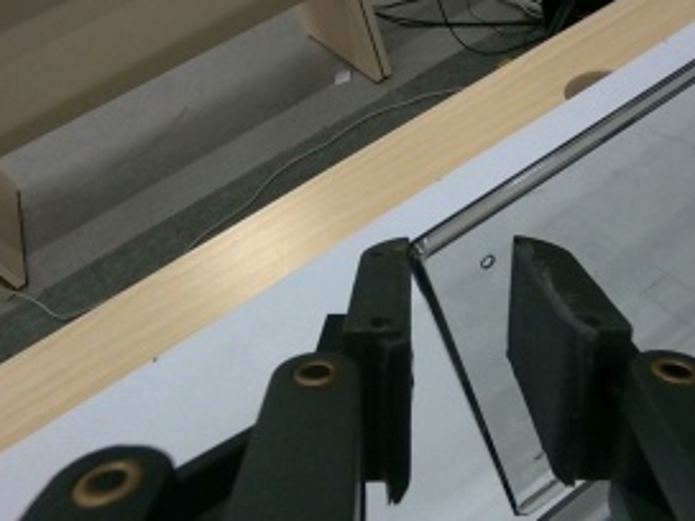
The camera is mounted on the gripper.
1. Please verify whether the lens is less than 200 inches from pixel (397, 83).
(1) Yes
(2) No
1
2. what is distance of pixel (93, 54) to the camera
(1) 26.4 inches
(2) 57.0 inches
2
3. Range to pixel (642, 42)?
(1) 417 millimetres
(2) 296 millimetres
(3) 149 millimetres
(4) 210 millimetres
1
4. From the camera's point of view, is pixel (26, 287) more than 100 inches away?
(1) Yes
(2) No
2
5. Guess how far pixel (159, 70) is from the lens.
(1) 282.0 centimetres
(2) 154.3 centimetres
2
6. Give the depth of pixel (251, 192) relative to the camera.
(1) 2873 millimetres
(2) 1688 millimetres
2
